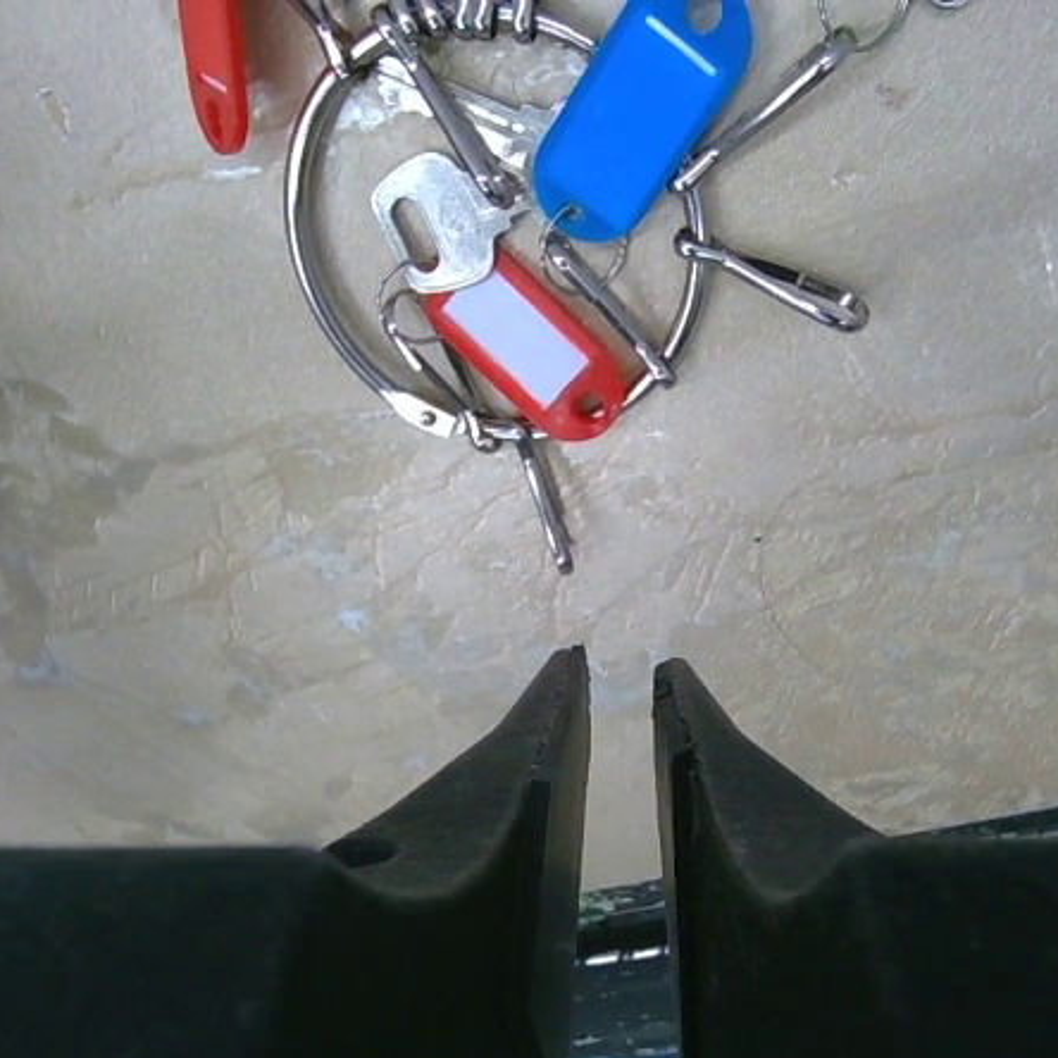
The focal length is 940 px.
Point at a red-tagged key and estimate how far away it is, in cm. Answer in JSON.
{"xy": [508, 327], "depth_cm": 19.0}
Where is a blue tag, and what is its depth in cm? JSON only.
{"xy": [663, 77], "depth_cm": 15.5}
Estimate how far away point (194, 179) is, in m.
0.187
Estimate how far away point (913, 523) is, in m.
0.208
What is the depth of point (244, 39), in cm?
17.0
